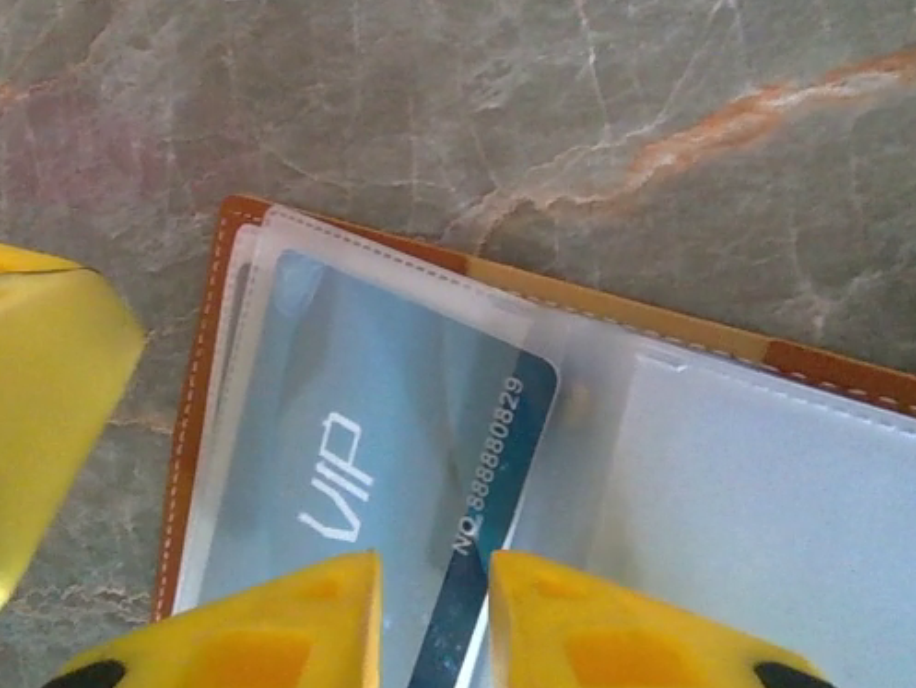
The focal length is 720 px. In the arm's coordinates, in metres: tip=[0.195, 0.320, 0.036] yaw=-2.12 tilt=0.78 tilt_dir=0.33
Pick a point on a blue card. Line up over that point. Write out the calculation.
Blue card: pixel (393, 421)
Going straight down, the gripper lands at: (484, 563)
Gap right in the image ~ -0.016 m
Gap up in the image ~ 0.019 m
Image right, in the arm's axes = (cos(yaw), sin(yaw)) = (cos(-2.12), sin(-2.12)) = (-0.522, -0.853)
Image up, in the arm's axes = (-sin(yaw), cos(yaw)) = (0.853, -0.522)
Move = gap right * image right + gap up * image up = -0.016 * (-0.522, -0.853) + 0.019 * (0.853, -0.522) = (0.025, 0.004) m
New position = tip + move = (0.195, 0.320) + (0.025, 0.004) = (0.220, 0.324) m
Length of the move = sqrt(0.025**2 + 0.004**2) = 0.025 m
Lined up before moving (within 0.02 m)? 0.025 >= 0.02, so no
